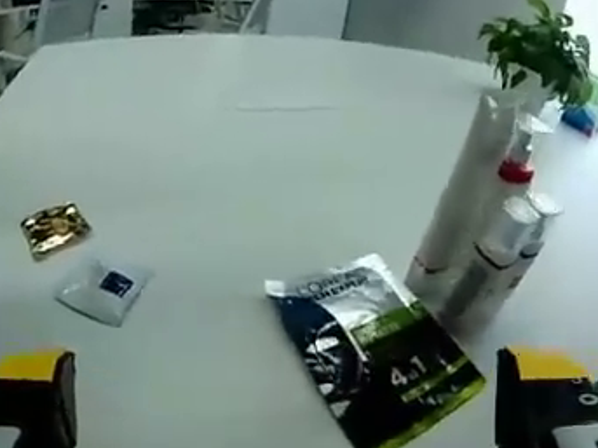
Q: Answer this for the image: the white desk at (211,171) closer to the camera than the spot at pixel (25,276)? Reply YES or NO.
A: NO
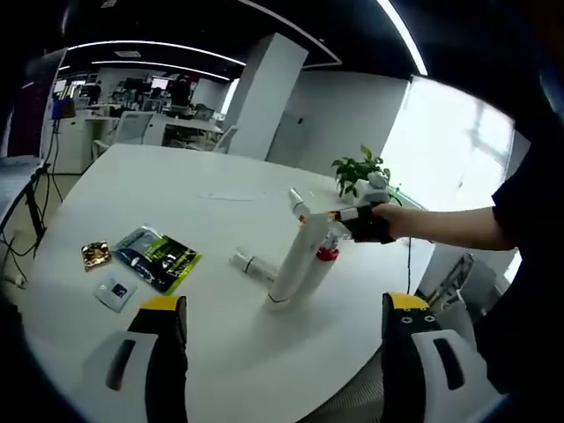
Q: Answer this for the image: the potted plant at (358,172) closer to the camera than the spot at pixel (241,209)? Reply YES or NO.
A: NO
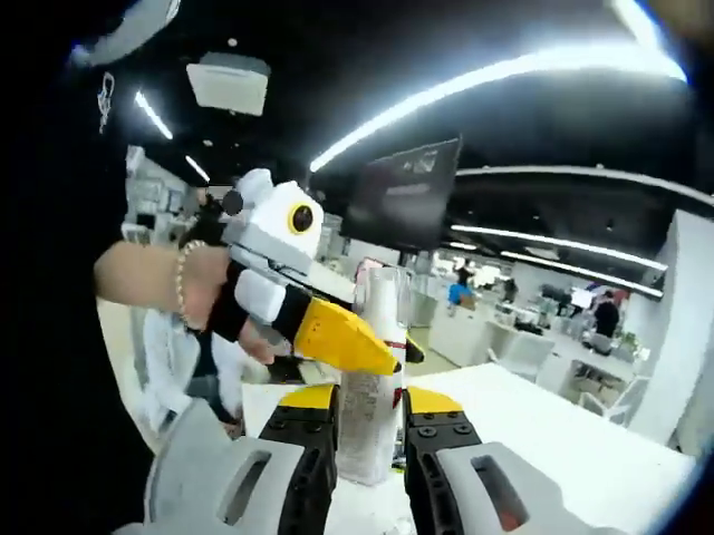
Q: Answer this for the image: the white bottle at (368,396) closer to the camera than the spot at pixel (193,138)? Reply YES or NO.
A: YES
